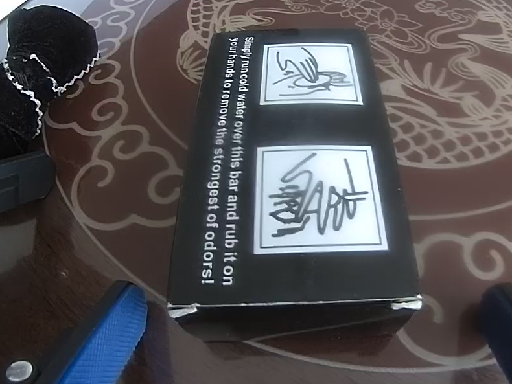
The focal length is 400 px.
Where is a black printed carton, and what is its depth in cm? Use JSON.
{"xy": [293, 233], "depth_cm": 8.9}
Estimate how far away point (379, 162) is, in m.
0.101
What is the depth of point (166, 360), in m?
0.102
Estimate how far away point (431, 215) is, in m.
0.130
